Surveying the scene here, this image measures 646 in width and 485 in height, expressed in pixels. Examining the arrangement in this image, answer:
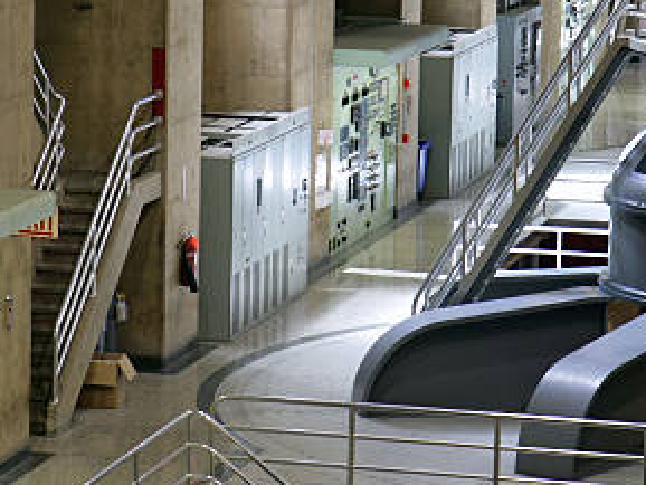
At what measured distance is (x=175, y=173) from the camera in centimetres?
2287

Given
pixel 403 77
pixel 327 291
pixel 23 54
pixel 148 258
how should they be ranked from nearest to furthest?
1. pixel 23 54
2. pixel 148 258
3. pixel 327 291
4. pixel 403 77

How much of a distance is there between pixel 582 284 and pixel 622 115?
17182mm

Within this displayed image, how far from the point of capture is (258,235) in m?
24.9

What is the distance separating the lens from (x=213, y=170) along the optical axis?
2383cm

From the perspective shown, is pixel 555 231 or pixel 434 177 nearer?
pixel 555 231

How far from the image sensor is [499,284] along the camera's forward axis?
77.4 feet

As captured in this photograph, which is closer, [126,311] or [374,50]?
[126,311]

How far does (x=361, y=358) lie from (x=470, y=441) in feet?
10.8

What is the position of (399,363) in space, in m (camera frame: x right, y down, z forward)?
(0.65, 1.04, 20.48)

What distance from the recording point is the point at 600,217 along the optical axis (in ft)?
95.9

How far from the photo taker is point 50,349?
20492 mm

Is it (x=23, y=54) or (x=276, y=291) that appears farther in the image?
(x=276, y=291)

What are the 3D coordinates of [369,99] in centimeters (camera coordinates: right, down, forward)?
(60, -183, 3033)

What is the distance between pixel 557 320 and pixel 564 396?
7.73 feet

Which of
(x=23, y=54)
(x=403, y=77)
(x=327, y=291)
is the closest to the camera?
(x=23, y=54)

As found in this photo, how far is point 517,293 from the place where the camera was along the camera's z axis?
77.3 feet

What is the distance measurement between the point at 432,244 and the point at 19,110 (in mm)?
11498

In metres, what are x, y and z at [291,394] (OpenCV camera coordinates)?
(-0.28, 1.37, 21.44)

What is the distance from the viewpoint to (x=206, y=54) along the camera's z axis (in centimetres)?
2615

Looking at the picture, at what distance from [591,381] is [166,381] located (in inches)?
202

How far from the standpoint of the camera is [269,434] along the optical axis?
20045 millimetres

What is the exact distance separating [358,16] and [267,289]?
7.12 meters
